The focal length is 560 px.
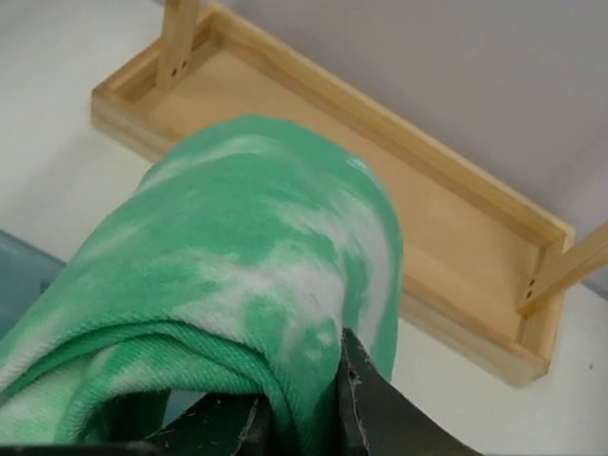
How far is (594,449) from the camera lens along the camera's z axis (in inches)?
23.98

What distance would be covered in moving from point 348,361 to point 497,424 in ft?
1.80

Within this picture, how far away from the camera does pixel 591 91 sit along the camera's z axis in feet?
2.04

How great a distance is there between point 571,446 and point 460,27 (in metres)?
0.49

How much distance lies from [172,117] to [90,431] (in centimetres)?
61.3

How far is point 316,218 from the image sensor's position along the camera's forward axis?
0.423 ft

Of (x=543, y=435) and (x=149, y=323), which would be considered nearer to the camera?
(x=149, y=323)

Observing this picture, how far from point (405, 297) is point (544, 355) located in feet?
0.55

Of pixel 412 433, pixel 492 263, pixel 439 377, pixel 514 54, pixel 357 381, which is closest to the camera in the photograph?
pixel 412 433

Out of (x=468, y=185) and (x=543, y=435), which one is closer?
(x=543, y=435)

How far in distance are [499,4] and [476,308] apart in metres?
0.34

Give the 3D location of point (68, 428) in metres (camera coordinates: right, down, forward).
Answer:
(-0.037, 0.032, 0.088)

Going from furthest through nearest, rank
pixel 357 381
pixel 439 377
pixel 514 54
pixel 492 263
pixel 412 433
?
pixel 492 263, pixel 514 54, pixel 439 377, pixel 357 381, pixel 412 433

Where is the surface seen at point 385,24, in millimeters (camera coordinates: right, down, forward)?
(100, -245, 684)

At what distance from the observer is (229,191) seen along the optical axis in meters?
0.12

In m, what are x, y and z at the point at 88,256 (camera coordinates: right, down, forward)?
(-0.041, 0.006, 0.108)

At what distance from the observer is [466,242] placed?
71.4cm

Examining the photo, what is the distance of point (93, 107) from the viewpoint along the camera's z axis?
609 millimetres

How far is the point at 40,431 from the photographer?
88mm

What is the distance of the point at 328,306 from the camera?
0.374 ft

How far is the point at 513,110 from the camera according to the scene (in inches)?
26.65

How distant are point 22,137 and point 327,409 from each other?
60.2 cm
